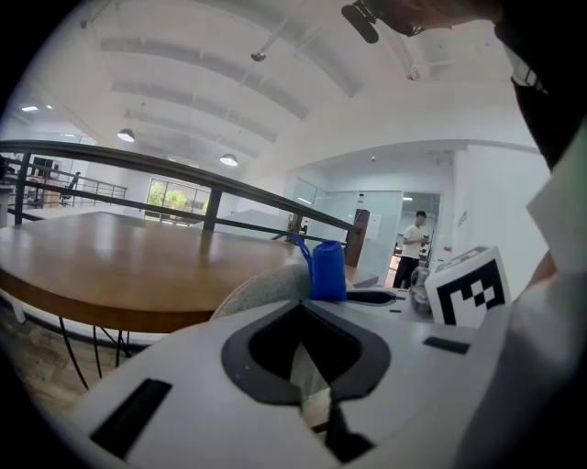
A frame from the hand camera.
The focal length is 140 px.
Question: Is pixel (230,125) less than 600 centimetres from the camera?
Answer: Yes.

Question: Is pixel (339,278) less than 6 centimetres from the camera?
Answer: No.

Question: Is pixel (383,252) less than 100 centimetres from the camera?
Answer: No.

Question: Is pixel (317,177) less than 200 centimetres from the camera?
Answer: No.

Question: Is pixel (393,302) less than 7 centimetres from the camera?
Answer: No.

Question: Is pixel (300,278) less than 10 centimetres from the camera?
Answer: No.

